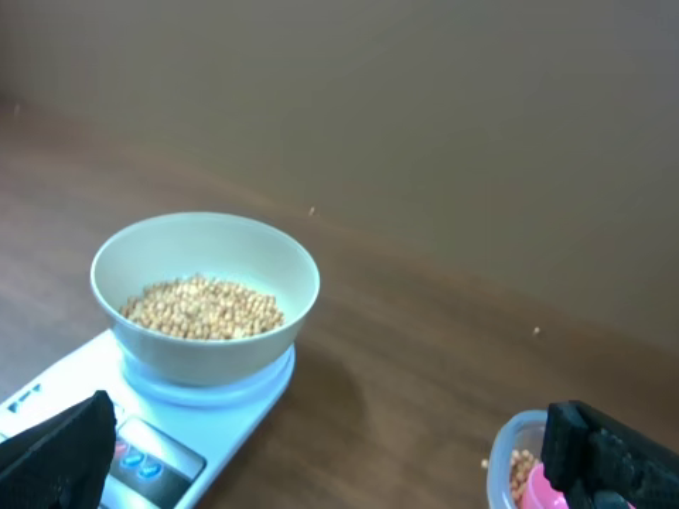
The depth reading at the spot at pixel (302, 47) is 60.2 centimeters.
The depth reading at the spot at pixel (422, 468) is 35.7 centimeters.
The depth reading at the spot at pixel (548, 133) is 52.4 centimeters.
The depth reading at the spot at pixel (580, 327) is 57.2 centimeters.
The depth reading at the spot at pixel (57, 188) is 60.8 centimeters.
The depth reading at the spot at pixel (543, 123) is 52.2 centimeters.
